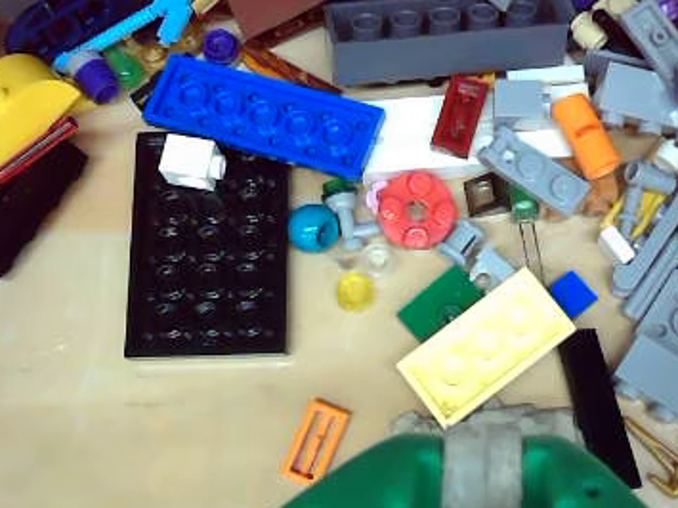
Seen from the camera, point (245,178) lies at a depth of 8.1 inches.
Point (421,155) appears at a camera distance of 8.1 inches.
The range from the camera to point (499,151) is 7.9 inches.
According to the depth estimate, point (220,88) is 8.0 inches from the camera.
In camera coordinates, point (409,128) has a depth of 8.1 inches.
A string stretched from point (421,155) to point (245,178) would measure 2.1 inches.
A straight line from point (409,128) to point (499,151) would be 1.1 inches long.
